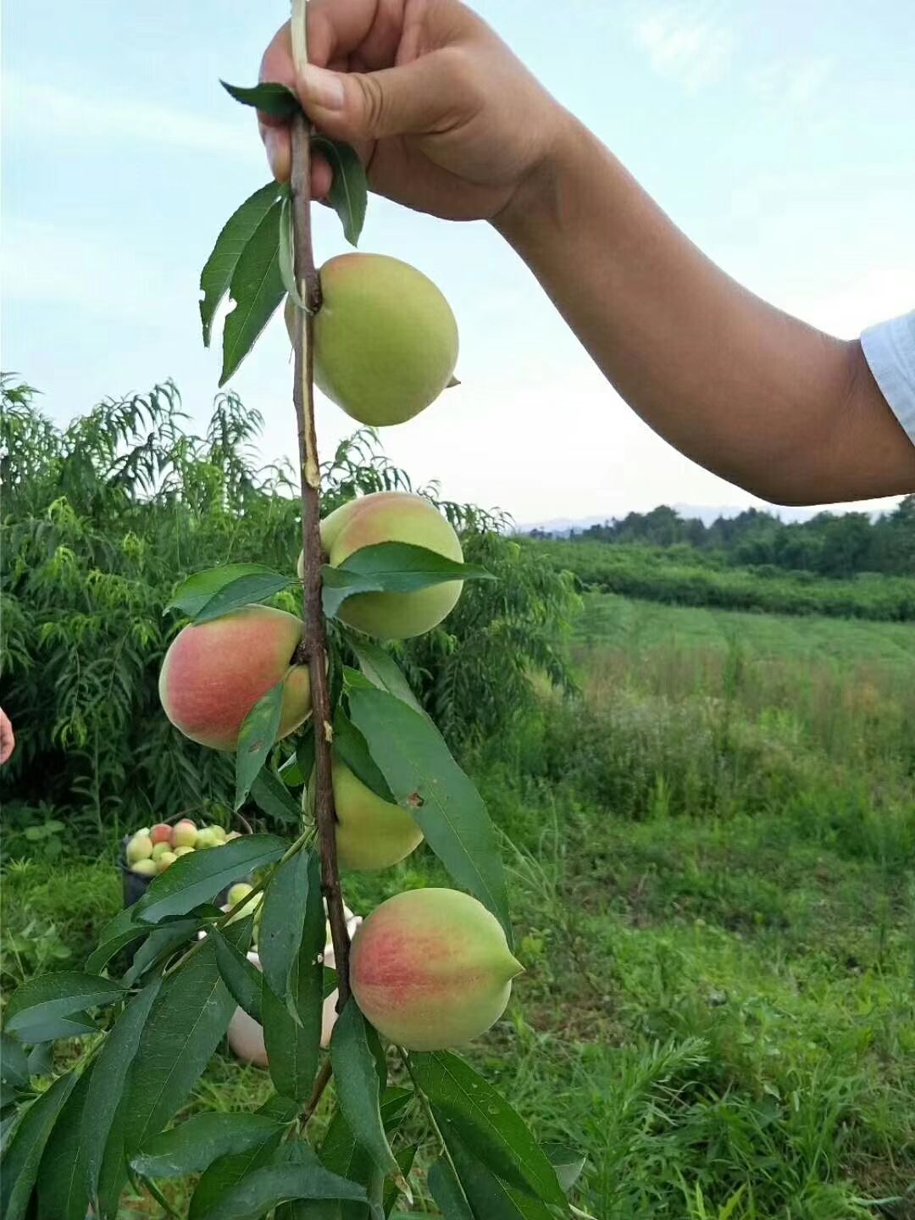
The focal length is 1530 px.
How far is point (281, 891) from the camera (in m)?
0.569
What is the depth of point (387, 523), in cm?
61.1
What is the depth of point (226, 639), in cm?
59.6
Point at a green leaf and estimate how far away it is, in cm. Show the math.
Position in the image: (307, 1004)
Edge pixels: (285, 1095), (315, 856)
Size in the image = sqrt((315 - 285)^2 + (1095 - 856)^2) = 241 px
Real size: about 9.3 cm
Depth = focal length * real size / size in the image = 1530 * 9.3 / 241 = 59.0 cm
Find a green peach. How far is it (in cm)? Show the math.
Position in the image: (381, 338)
Edge pixels: (355, 254), (404, 420)
Size in the image = sqrt((404 - 355)^2 + (420 - 254)^2) = 173 px
Real size: about 6.9 cm
Depth = focal length * real size / size in the image = 1530 * 6.9 / 173 = 61.0 cm
